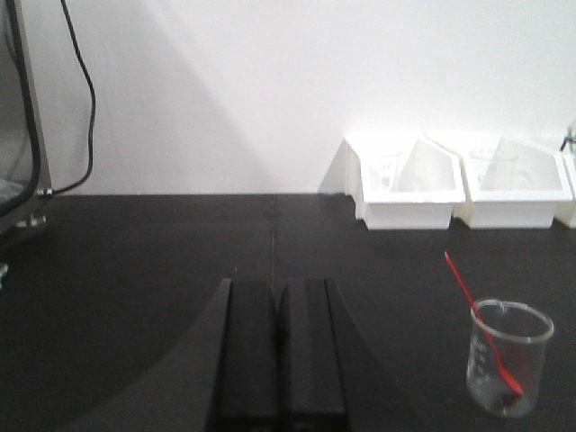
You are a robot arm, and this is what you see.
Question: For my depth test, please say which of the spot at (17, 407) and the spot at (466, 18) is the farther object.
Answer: the spot at (466, 18)

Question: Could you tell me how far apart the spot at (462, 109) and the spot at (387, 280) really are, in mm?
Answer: 471 mm

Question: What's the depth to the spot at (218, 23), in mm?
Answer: 818 mm

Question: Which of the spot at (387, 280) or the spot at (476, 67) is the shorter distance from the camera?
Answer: the spot at (387, 280)

